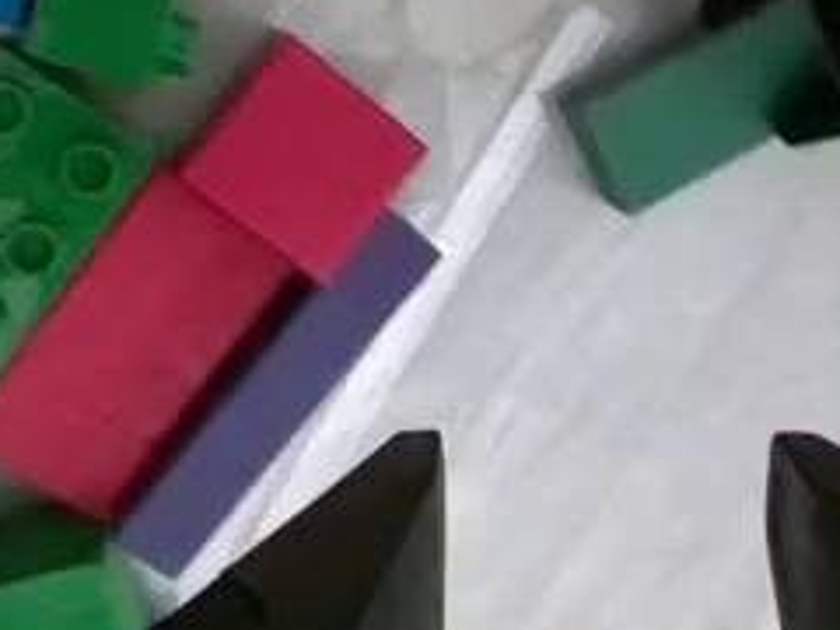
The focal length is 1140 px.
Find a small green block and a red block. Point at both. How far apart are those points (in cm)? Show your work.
Small green block: pixel (22, 169), depth: about 18.3 cm
Red block: pixel (302, 162), depth: about 18.4 cm
Difference in the image plane: about 4.5 cm
Depth difference = 18.4 - 18.3 = 0.1 cm
Total distance = sqrt(difference in the image plane^2 + depth difference^2) = sqrt(4.5^2 + 0.1^2) = 4.5 cm
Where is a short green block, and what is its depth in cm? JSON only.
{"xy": [40, 607], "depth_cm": 19.1}
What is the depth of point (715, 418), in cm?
25.2
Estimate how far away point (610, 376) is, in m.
0.242
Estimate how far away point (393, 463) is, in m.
0.098
